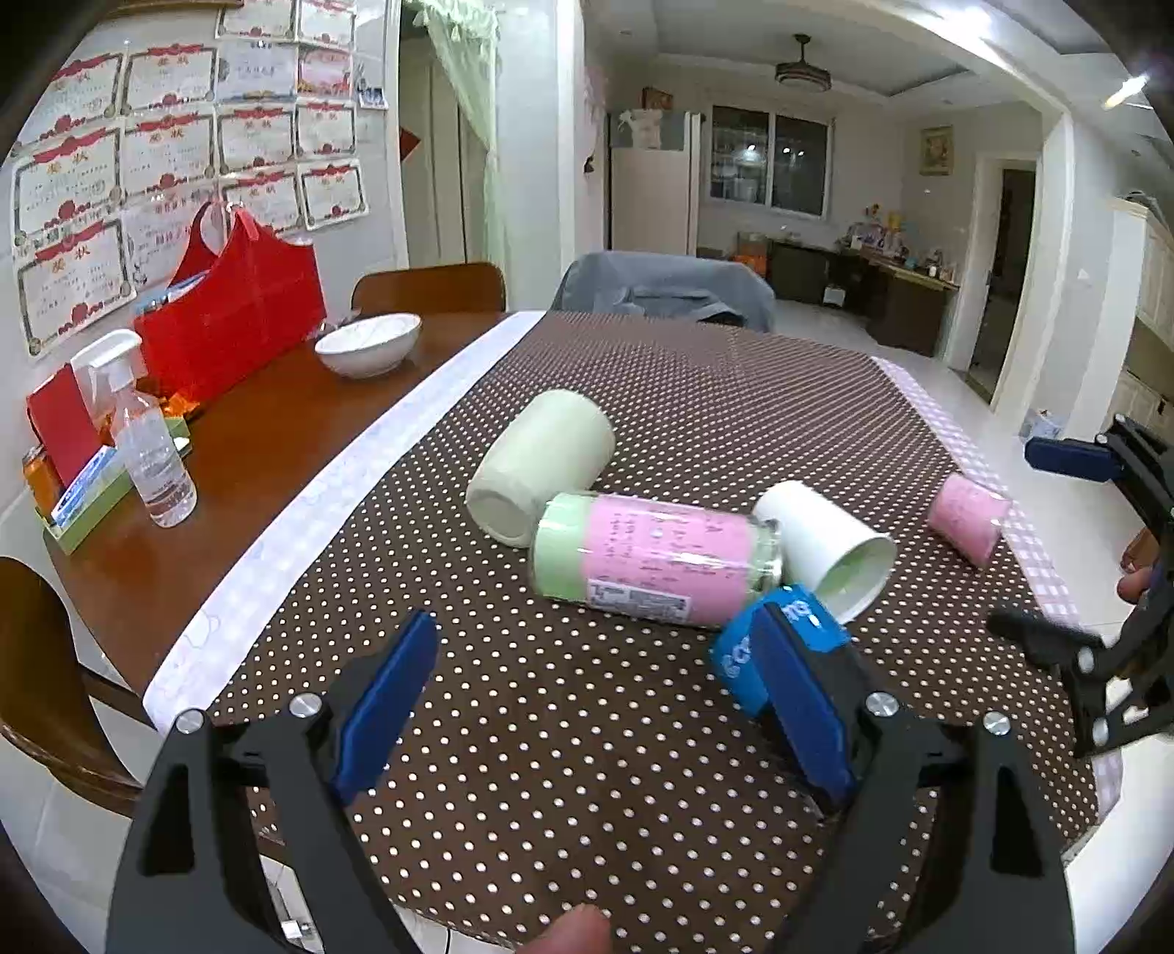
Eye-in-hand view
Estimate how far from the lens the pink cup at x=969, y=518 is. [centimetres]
around 27.5 cm
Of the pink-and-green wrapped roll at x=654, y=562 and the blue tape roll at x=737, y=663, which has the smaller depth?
the blue tape roll
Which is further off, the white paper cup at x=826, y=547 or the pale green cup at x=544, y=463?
the pale green cup
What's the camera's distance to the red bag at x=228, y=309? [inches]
around 22.5 in
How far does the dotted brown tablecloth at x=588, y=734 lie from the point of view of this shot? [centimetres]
around 20.5 cm
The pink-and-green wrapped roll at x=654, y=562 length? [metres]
around 0.132 m
